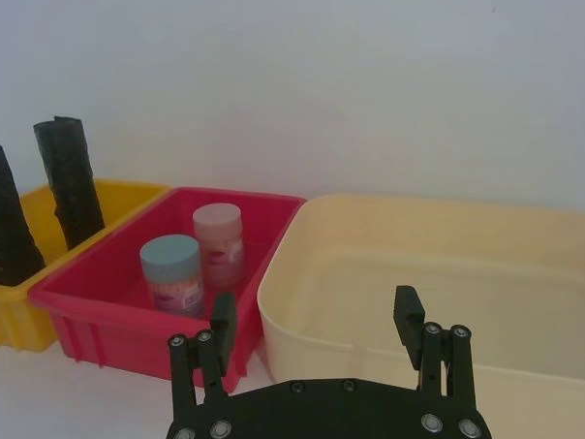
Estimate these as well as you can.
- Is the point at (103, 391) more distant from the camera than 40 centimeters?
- no
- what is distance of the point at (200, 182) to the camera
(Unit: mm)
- 577 millimeters
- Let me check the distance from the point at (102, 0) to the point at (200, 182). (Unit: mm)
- 269 millimeters
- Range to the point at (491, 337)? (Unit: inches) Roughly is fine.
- 14 inches
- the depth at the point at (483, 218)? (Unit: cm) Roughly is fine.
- 43 centimeters
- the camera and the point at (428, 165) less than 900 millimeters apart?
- yes
